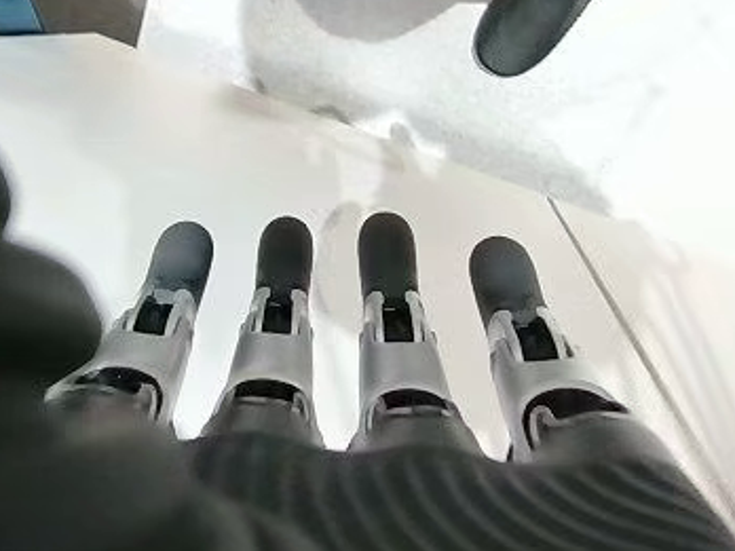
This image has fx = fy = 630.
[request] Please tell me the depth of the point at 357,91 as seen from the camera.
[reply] Depth: 58.3 cm.
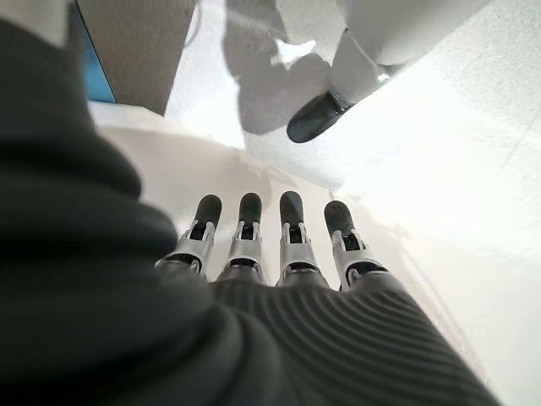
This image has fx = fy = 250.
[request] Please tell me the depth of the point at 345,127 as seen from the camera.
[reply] Depth: 51.3 cm.
